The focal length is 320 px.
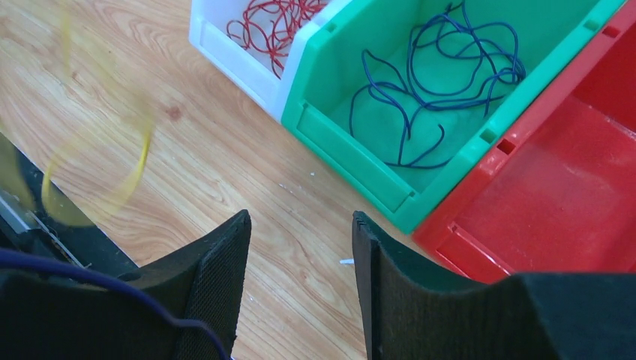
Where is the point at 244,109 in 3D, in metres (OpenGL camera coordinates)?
(-0.062, 0.060, -0.283)

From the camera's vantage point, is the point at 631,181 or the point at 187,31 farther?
the point at 187,31

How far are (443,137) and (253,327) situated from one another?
0.20 meters

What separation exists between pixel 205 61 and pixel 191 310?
281mm

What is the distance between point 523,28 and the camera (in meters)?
0.23

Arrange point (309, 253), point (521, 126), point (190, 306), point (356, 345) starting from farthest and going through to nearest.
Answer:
point (309, 253), point (356, 345), point (521, 126), point (190, 306)

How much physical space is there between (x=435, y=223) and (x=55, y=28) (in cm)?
44.0

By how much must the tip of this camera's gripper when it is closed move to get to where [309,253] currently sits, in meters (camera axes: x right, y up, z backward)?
(0.002, -0.036, -0.086)

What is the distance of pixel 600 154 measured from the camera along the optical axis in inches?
8.83

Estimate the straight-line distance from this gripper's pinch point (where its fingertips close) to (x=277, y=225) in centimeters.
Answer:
10.1

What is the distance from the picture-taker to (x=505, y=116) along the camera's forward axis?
16.4 cm

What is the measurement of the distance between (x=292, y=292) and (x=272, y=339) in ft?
0.11

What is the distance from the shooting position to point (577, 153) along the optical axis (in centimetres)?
22.7

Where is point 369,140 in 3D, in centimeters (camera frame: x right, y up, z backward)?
(4.2, 2.9, -25.2)

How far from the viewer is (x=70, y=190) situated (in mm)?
284

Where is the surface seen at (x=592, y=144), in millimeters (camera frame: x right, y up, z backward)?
(198, 24, -227)

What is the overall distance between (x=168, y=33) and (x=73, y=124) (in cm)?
12.8

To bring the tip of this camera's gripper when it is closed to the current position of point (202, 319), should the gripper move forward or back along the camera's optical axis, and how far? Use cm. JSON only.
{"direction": "back", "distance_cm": 6.4}

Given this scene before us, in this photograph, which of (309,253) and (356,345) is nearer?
(356,345)

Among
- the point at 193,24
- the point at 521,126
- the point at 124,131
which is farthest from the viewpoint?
the point at 124,131

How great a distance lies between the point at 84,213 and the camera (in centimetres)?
27.4

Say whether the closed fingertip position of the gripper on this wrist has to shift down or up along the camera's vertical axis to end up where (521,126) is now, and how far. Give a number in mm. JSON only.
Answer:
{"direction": "up", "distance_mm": 46}

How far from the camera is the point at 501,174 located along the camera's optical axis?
230mm

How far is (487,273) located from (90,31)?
0.43 m

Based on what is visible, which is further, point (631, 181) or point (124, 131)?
point (124, 131)

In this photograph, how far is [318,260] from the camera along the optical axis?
23.3 centimetres

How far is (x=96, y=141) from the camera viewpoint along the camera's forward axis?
0.973 feet
